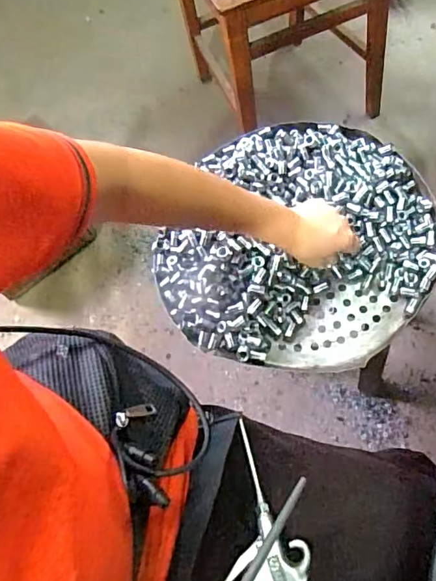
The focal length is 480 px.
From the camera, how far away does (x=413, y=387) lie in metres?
0.909

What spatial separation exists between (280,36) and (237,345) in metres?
0.669

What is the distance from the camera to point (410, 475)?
478mm

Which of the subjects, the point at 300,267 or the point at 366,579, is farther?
the point at 300,267

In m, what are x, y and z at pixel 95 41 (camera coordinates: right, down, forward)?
(-0.397, -0.845, 1.622)

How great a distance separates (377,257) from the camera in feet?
2.007

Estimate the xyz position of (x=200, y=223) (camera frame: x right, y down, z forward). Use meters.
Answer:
(-0.013, -0.069, 0.480)

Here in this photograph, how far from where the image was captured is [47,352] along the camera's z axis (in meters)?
0.461

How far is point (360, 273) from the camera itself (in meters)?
0.622

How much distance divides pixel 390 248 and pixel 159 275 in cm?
31.4

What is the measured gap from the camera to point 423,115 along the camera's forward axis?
123.7cm

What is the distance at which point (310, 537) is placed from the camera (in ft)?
1.431

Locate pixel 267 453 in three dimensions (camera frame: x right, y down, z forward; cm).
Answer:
(5.4, 15.5, 48.6)

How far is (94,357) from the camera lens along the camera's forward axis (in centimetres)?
46.1

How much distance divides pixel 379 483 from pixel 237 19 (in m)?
0.788

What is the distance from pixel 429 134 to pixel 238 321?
3.042 feet

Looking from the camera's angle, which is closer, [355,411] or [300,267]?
[300,267]

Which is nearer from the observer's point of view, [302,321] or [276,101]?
[302,321]

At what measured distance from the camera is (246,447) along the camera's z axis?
48.2cm

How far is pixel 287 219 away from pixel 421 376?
582mm

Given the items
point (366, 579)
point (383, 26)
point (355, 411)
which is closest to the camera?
point (366, 579)

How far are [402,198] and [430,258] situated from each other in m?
0.094

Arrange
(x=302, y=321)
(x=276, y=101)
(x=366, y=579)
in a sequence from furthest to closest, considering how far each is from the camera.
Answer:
(x=276, y=101) → (x=302, y=321) → (x=366, y=579)
